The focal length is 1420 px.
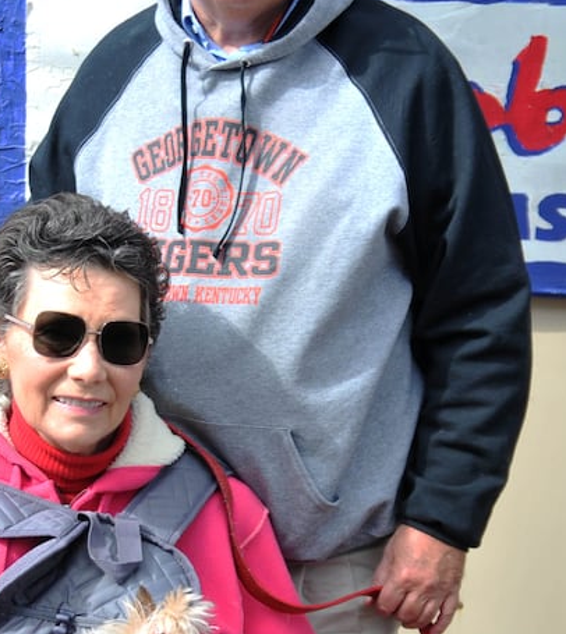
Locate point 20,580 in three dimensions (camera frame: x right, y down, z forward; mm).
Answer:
(-324, 325, 1723)

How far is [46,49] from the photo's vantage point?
11.0 ft

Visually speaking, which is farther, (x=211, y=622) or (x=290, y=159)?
(x=290, y=159)

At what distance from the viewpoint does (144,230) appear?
214cm

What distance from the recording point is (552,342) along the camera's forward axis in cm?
346

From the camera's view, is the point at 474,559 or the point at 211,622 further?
the point at 474,559

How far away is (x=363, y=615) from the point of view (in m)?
2.32

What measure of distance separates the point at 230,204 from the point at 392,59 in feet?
1.10

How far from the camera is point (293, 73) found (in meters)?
2.23

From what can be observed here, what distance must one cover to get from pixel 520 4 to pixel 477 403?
4.62 feet

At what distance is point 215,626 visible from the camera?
171cm

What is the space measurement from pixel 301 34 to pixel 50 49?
4.25 feet

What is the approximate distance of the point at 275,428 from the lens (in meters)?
2.19

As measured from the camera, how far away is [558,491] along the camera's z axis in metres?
3.51

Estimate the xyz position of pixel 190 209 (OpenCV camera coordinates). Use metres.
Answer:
(-0.15, -0.17, 2.23)

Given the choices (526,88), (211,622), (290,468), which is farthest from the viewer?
(526,88)

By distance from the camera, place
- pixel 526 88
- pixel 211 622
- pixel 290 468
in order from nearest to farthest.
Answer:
1. pixel 211 622
2. pixel 290 468
3. pixel 526 88

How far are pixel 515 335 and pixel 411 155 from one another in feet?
1.06

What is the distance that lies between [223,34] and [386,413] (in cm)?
66

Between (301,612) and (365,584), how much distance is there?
257mm

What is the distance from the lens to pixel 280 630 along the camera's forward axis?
2070 millimetres

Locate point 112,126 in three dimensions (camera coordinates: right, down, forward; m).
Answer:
(-0.28, -0.31, 2.31)

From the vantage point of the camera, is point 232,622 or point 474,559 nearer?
point 232,622
